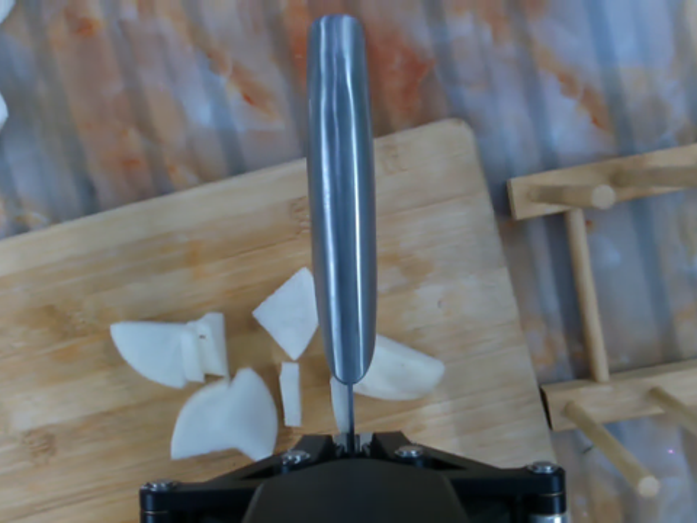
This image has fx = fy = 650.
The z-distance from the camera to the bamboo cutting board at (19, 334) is 13.5 inches.
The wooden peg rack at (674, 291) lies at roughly 13.7 inches from the camera.
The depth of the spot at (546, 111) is 13.4 inches.
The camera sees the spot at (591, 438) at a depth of 12.0 inches.
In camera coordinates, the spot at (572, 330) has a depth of 13.8 inches.
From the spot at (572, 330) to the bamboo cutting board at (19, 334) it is 11.4 inches.
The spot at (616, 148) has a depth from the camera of 13.5 inches.
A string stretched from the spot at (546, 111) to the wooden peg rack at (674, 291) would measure 4.6 inches.
